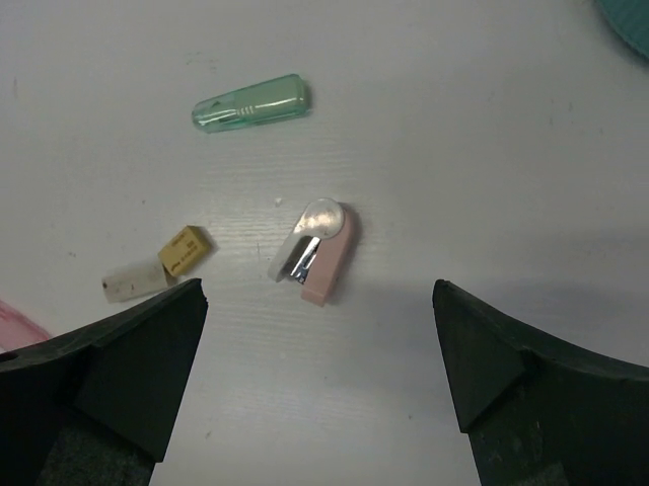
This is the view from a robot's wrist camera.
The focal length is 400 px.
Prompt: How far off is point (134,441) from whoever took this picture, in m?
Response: The depth is 0.098m.

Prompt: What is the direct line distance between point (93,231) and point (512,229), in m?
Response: About 0.305m.

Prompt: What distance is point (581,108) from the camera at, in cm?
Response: I'd estimate 23.8cm.

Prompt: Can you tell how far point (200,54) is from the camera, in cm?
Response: 29.4cm.

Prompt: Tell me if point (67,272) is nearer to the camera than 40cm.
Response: Yep.

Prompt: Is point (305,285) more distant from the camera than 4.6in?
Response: Yep.

